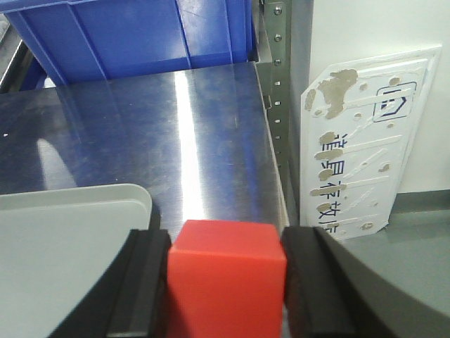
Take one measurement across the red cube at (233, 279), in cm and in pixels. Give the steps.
Physical size ≈ 3.3 cm
Edges: (167, 279), (285, 279)
Size in pixels = 285 - 167 = 118 px
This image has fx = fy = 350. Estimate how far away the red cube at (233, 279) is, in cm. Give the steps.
Depth = focal length × physical size / size in pixels = 350 × 3.3 / 118 = 9.8 cm
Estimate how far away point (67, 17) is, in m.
0.472
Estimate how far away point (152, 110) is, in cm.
47.4
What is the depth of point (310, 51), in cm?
73.5
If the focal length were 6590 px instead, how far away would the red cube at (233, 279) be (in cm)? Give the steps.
Depth = focal length × physical size / size in pixels = 6590 × 3.3 / 118 = 184.3 cm
